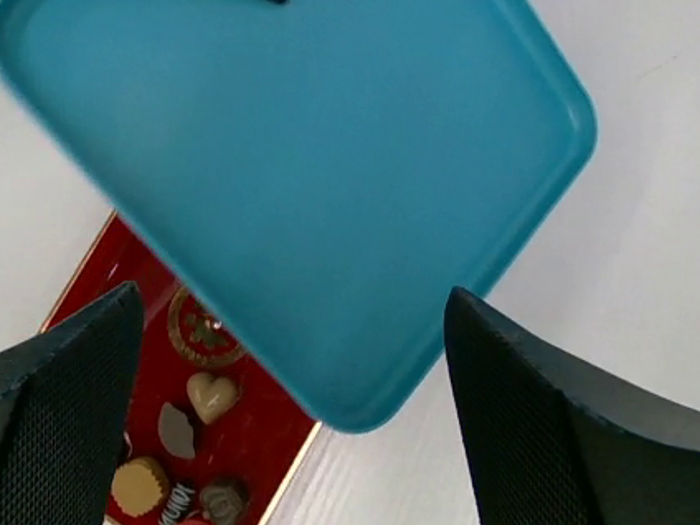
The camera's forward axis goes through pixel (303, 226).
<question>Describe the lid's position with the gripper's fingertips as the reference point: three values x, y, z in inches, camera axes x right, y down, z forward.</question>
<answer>(0.7, -1.8, 3.8)</answer>
